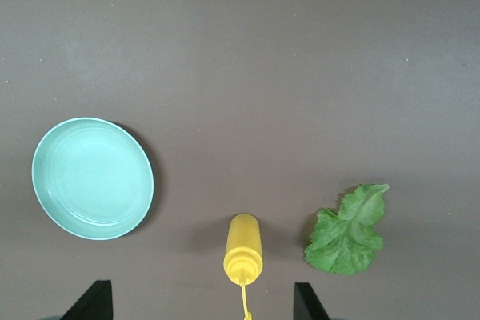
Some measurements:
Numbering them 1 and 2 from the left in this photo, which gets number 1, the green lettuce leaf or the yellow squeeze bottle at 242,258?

the yellow squeeze bottle

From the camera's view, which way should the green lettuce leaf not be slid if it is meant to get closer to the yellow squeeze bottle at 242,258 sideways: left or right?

right

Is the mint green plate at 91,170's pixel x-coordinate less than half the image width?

yes

